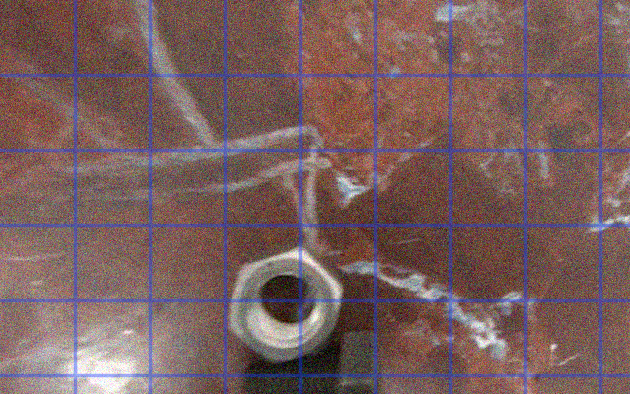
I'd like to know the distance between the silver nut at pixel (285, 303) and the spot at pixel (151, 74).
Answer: About 6 cm
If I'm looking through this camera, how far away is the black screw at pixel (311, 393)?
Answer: About 9 cm
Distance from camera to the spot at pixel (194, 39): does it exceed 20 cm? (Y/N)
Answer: N
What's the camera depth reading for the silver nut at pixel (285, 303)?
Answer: About 10 cm
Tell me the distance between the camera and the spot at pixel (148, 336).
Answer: About 10 cm
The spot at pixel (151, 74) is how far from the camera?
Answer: About 10 cm
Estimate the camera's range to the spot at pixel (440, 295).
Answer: About 10 cm
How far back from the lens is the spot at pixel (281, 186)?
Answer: About 10 cm
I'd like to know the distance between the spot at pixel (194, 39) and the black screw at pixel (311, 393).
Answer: About 8 cm
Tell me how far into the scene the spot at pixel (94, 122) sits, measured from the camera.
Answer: About 10 cm
